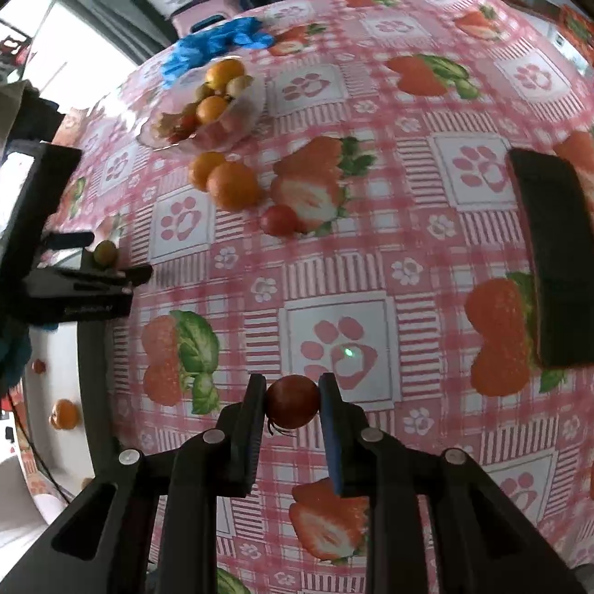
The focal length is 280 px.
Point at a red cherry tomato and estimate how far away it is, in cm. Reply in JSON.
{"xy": [293, 402], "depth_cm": 11.3}
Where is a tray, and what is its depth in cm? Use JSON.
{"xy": [91, 388], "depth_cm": 24.8}
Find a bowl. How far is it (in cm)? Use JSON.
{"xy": [245, 119], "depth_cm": 22.1}
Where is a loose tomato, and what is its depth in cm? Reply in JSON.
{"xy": [278, 220], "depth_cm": 20.4}
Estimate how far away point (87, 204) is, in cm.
31.8
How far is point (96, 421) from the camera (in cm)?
24.6
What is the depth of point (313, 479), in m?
0.177
